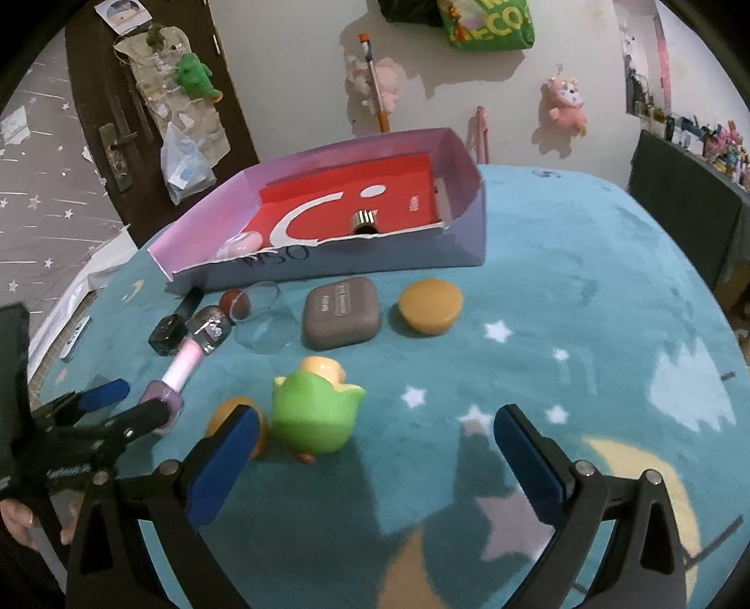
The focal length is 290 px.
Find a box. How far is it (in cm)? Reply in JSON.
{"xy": [183, 250], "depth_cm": 27.1}
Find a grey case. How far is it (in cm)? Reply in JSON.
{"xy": [342, 311], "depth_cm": 17.2}
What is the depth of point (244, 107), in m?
0.987
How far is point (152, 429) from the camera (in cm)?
13.3
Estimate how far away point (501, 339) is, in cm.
15.6
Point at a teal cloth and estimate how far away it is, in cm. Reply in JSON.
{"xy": [587, 322], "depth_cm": 14.7}
